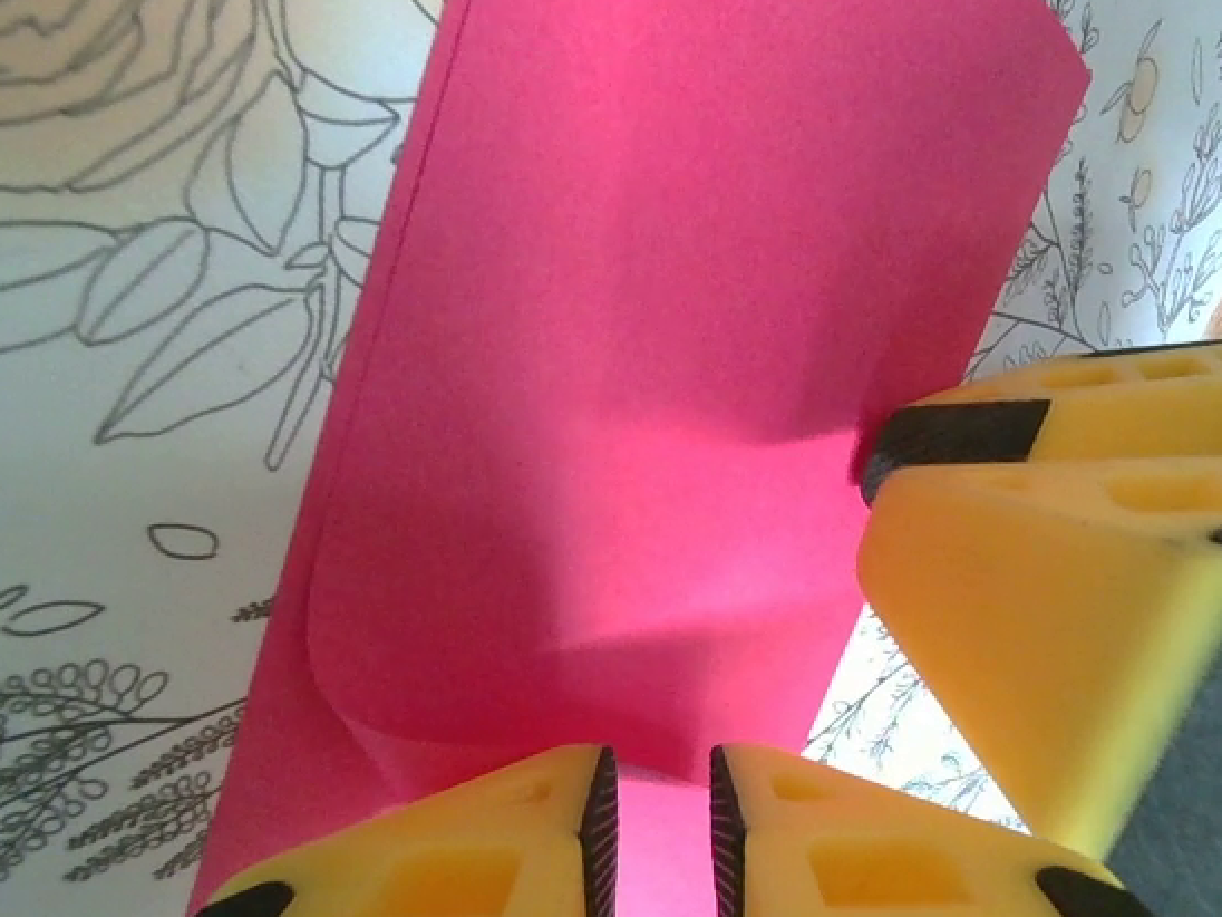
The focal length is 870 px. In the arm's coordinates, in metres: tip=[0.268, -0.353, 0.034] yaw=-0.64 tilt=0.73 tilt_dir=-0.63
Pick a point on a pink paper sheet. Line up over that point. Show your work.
Pink paper sheet: at (721, 177)
Where the gripper would land: (567, 701)
Error right in the picture ≈ 0.023 m
Error up in the picture ≈ 0.060 m
Picture right, in the arm's axes = (cos(yaw), sin(yaw)) = (cos(-0.64), sin(-0.64)) = (0.802, -0.597)
Picture up, in the arm's axes = (-sin(yaw), cos(yaw)) = (0.597, 0.802)
Move = error right · picture right + error up · picture up = 0.023 · (0.802, -0.597) + 0.060 · (0.597, 0.802) = (0.054, 0.034) m
Target = tip + move = (0.268, -0.353) + (0.054, 0.034) = (0.322, -0.319) m
Distance to move = √(0.054² + 0.034²) = 0.064 m
Already lined up (within 0.02 m)? 0.064 ≥ 0.02, so no
